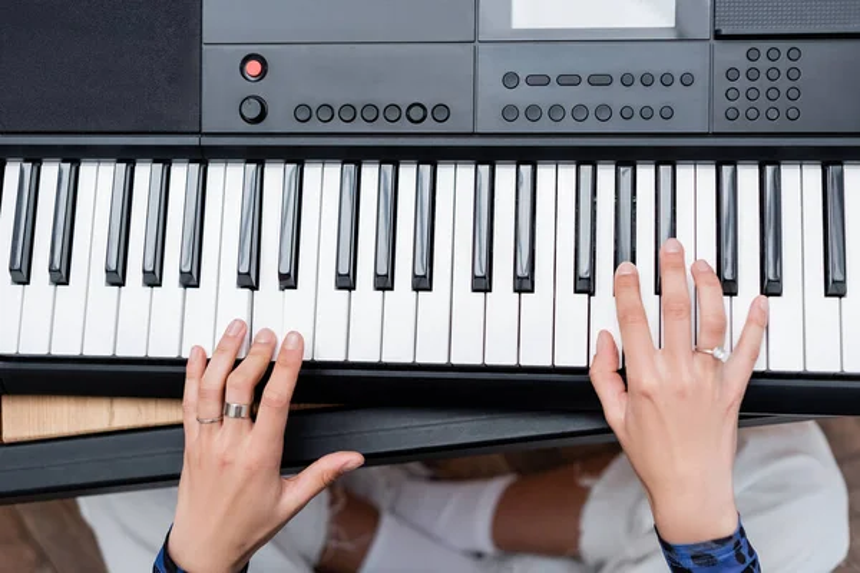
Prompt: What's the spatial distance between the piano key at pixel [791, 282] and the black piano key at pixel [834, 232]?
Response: Just about 4.4 centimetres.

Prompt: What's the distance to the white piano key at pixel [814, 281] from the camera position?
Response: 83.4 centimetres, roughly.

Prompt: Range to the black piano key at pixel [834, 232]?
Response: That's 83.5 centimetres.

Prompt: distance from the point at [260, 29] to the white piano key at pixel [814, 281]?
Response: roughly 41.0 centimetres

